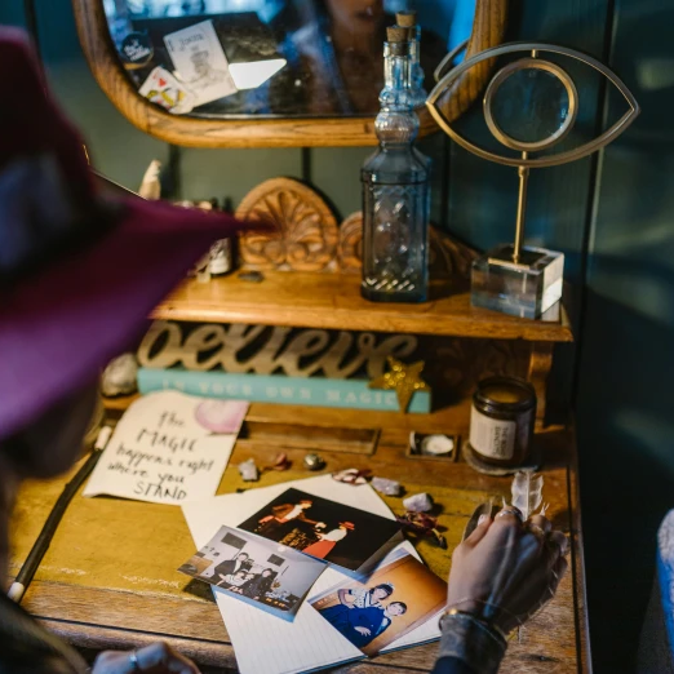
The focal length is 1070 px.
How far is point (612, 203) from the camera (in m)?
1.09
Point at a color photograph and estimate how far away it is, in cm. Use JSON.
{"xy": [324, 530], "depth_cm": 98.1}
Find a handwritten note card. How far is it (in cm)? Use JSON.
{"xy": [168, 448], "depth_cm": 110.4}
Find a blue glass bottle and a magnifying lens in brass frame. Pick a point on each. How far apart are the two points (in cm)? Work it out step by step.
Blue glass bottle: at (395, 193), depth ≈ 107.1 cm
Magnifying lens in brass frame: at (528, 133), depth ≈ 106.2 cm
Difference across the image ≈ 14.3 cm
Depth difference = 107.1 − 106.2 = 0.9 cm
Straight-line distance = √(difference across the image² + depth difference²) = √(14.3² + 0.9²) = 14.3 cm
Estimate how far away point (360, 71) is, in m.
1.08
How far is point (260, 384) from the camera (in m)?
1.16
